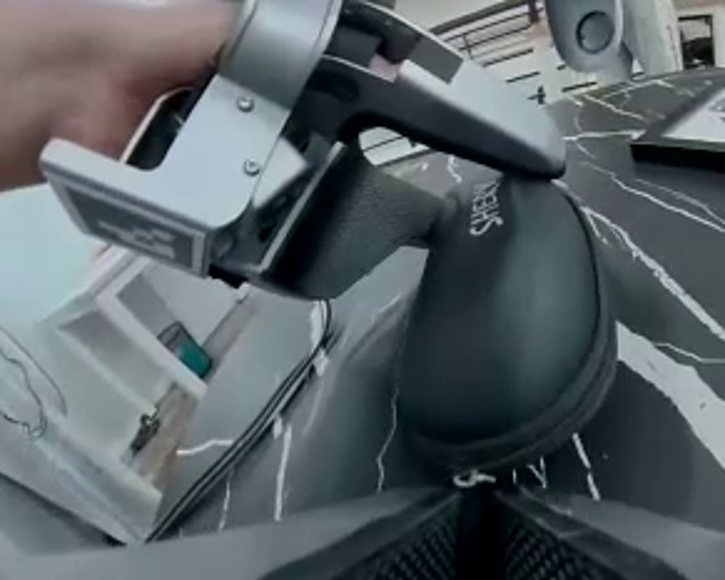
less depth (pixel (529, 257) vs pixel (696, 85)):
pixel (529, 257)
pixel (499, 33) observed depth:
264cm
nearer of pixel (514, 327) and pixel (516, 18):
pixel (514, 327)
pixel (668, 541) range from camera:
5cm
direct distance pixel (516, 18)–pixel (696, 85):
305cm
